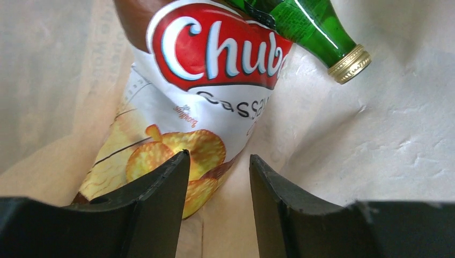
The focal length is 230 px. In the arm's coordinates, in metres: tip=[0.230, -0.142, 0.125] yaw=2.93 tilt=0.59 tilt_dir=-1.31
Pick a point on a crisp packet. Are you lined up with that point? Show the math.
Crisp packet: at (204, 107)
Where the gripper would land: (229, 142)
Error right in the image ≈ -0.016 m
Error up in the image ≈ 0.027 m
Image right, in the arm's axes = (cos(yaw), sin(yaw)) = (cos(2.93), sin(2.93)) = (-0.978, 0.210)
Image up, in the arm's axes = (-sin(yaw), cos(yaw)) = (-0.210, -0.978)
Move = error right * image right + error up * image up = -0.016 * (-0.978, 0.210) + 0.027 * (-0.210, -0.978) = (0.010, -0.030) m
New position = tip + move = (0.230, -0.142) + (0.010, -0.030) = (0.240, -0.172) m
Length of the move = sqrt(0.010^2 + (-0.030)^2) = 0.032 m
Lined up (within 0.02 m)? 0.032 >= 0.02, so no
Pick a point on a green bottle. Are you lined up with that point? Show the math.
Green bottle: at (306, 27)
Where the gripper would land: (229, 142)
Error right in the image ≈ 0.045 m
Error up in the image ≈ 0.080 m
Image right, in the arm's axes = (cos(yaw), sin(yaw)) = (cos(2.93), sin(2.93)) = (-0.978, 0.210)
Image up, in the arm's axes = (-sin(yaw), cos(yaw)) = (-0.210, -0.978)
Move = error right * image right + error up * image up = 0.045 * (-0.978, 0.210) + 0.080 * (-0.210, -0.978) = (-0.061, -0.069) m
New position = tip + move = (0.230, -0.142) + (-0.061, -0.069) = (0.169, -0.211) m
Length of the move = sqrt((-0.061)^2 + (-0.069)^2) = 0.092 m
Lined up (within 0.02 m)? 0.092 >= 0.02, so no
